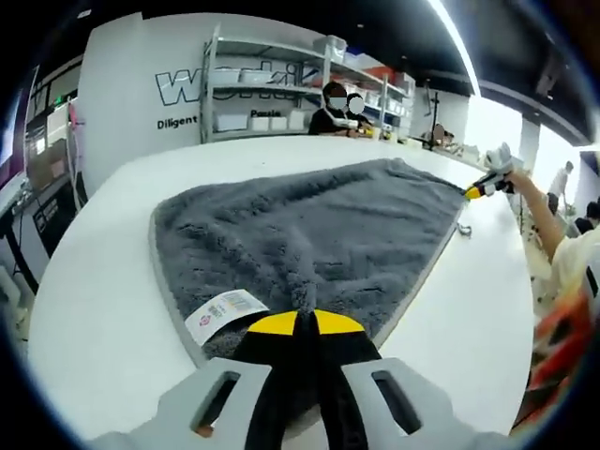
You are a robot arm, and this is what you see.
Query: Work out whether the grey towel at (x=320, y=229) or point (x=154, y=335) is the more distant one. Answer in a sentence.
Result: Between point (x=154, y=335) and the grey towel at (x=320, y=229), the one that lies farther from the camera is the grey towel at (x=320, y=229).
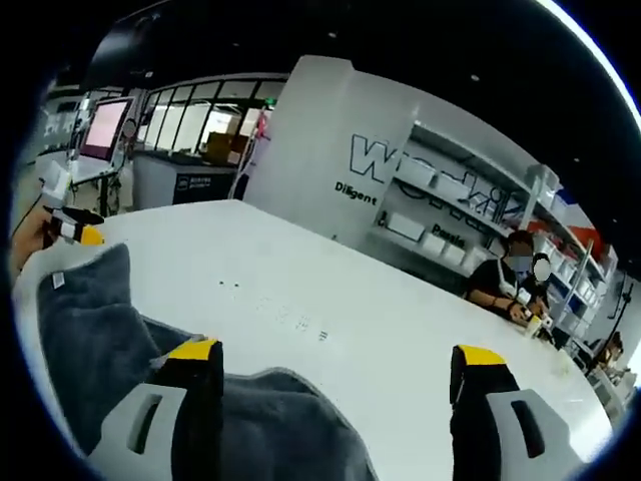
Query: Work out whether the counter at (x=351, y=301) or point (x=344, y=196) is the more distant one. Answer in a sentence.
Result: Between point (x=344, y=196) and the counter at (x=351, y=301), the one that lies farther from the camera is point (x=344, y=196).
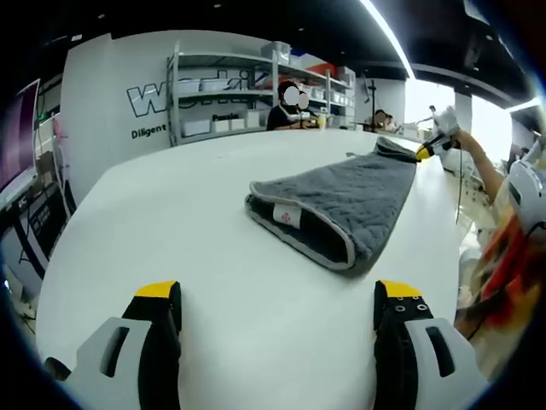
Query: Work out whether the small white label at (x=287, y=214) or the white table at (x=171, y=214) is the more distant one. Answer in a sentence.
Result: Between the white table at (x=171, y=214) and the small white label at (x=287, y=214), the one that lies farther from the camera is the white table.
